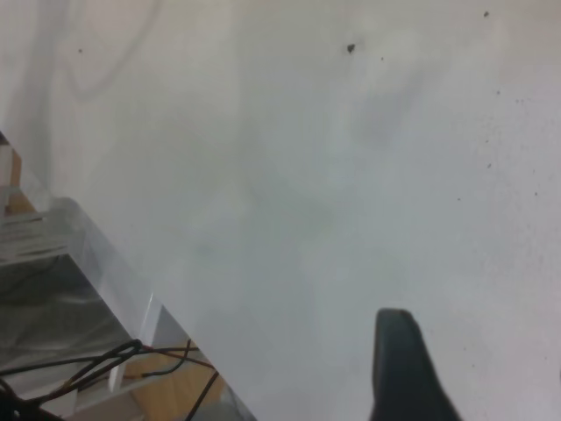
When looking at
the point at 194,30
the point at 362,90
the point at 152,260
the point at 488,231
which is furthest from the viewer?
the point at 152,260

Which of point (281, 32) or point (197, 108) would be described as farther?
point (197, 108)

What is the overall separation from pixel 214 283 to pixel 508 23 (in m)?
0.24

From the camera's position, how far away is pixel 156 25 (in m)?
0.37

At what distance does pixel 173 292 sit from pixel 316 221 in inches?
6.36

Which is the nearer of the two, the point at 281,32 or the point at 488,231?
the point at 488,231

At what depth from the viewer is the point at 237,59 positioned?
31.8 centimetres

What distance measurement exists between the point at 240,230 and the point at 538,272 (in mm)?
179

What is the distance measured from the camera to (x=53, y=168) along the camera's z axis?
0.53 metres

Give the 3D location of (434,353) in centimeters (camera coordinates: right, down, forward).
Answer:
(7.4, 6.5, 25.1)

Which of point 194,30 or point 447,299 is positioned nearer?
point 447,299

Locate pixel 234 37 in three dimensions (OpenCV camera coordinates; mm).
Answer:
(-24, -105, 316)

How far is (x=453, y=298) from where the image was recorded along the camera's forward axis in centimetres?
24.0

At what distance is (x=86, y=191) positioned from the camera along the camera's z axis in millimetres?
483

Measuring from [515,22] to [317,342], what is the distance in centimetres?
18.9

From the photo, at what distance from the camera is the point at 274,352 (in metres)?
0.33

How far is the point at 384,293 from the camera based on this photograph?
26.6 centimetres

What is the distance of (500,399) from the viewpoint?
0.23 meters

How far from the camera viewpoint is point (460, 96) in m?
0.22

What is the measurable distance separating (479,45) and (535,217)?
7.2 cm

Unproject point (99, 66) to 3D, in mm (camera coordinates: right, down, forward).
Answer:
(-142, -120, 434)

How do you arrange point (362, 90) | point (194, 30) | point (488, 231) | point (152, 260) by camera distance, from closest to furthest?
point (488, 231)
point (362, 90)
point (194, 30)
point (152, 260)

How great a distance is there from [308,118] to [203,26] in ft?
0.34
